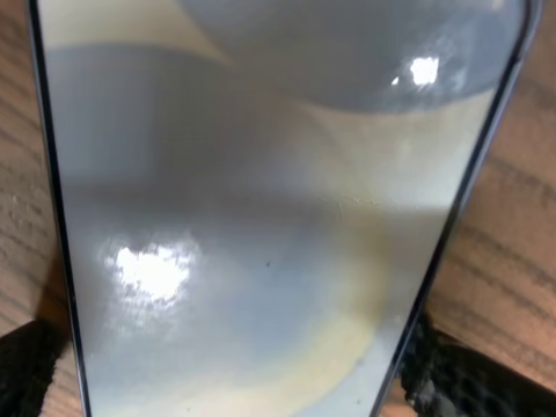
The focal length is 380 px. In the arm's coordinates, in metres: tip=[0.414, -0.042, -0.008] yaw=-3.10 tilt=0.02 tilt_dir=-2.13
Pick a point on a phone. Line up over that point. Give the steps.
Phone: pixel (270, 126)
Spot straight below the gripper: (230, 342)
Error right in the picture ~ 0.008 m
Error up in the picture ~ 0.055 m
Picture right, in the arm's axes = (cos(yaw), sin(yaw)) = (cos(-3.10), sin(-3.10)) = (-0.999, -0.042)
Picture up, in the arm's axes = (-sin(yaw), cos(yaw)) = (0.042, -0.999)
Move = error right * picture right + error up * picture up = 0.008 * (-0.999, -0.042) + 0.055 * (0.042, -0.999) = (-0.006, -0.055) m
Target = tip + move = (0.414, -0.042) + (-0.006, -0.055) = (0.408, -0.097) m
Length of the move = sqrt((-0.006)**2 + (-0.055)**2) = 0.055 m
Lined up already (within 0.02 m)? 0.055 >= 0.02, so no
